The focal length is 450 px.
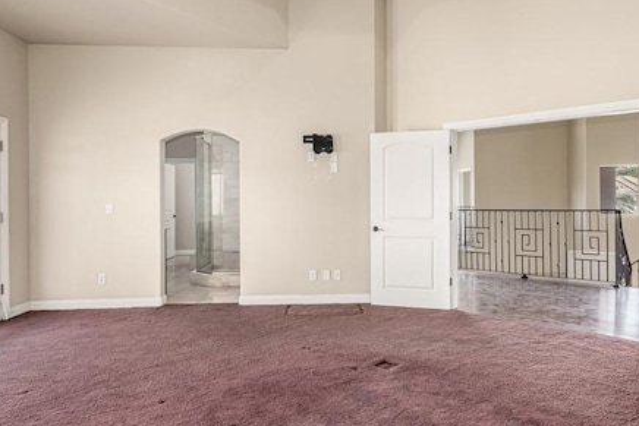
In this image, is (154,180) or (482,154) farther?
(482,154)

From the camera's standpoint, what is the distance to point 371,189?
543 cm

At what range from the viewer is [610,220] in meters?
9.33

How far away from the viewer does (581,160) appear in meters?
9.95

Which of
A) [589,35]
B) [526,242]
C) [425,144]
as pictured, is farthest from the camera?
[526,242]

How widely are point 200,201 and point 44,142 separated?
273cm

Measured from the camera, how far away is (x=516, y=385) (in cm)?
300

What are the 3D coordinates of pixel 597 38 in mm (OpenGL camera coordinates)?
(2614, 1640, -4101)

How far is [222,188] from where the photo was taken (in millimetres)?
7590

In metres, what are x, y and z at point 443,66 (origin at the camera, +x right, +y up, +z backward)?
(1.45, 1.71, -5.18)

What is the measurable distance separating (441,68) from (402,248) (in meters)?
2.16

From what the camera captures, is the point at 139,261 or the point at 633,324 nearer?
the point at 633,324

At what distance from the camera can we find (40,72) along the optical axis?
5.41 metres

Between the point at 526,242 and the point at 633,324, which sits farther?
the point at 526,242

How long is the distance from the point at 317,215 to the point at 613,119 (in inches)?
308

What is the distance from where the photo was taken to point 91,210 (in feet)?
18.0

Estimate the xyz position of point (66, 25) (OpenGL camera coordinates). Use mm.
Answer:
(-2610, 1948, -4780)

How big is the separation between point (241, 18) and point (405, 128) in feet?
7.48

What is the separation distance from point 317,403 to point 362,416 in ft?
1.05

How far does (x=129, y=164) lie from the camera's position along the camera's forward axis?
5498 mm

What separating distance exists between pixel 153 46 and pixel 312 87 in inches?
76.4

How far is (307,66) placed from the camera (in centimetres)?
546

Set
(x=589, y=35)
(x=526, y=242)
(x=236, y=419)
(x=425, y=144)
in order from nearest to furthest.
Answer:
1. (x=236, y=419)
2. (x=589, y=35)
3. (x=425, y=144)
4. (x=526, y=242)
